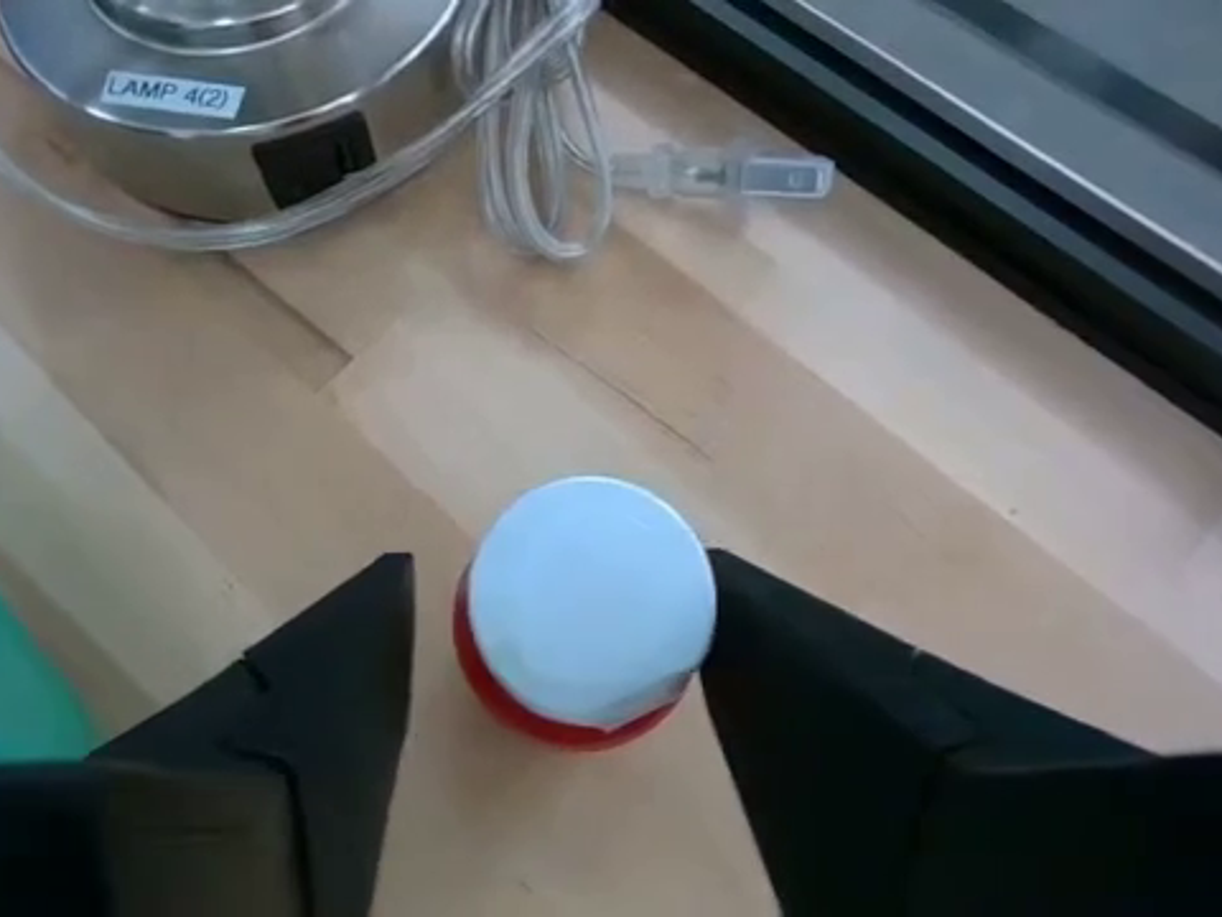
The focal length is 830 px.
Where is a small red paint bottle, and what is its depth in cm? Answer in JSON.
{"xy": [589, 625], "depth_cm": 8.7}
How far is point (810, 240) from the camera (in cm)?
21.5
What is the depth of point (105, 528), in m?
0.195
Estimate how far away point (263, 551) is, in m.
0.192
